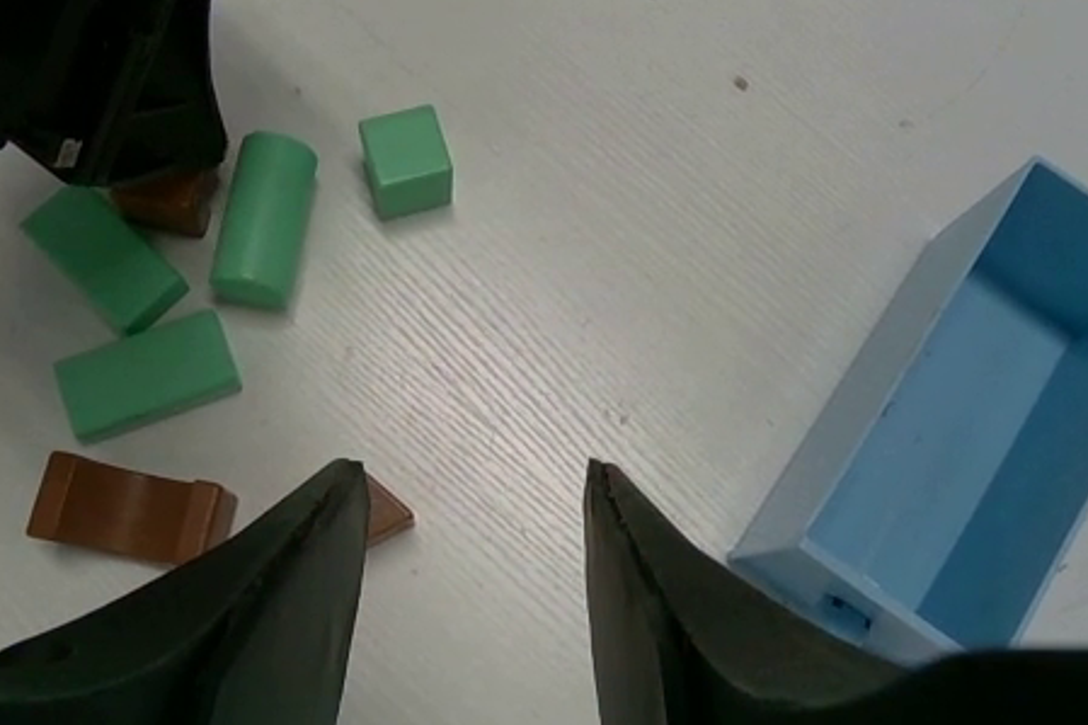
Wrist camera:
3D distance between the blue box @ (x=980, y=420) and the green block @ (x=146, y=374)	323 millimetres.
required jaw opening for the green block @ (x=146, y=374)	32 millimetres.
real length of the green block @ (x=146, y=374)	61 millimetres.
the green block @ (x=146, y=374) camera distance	343 millimetres.
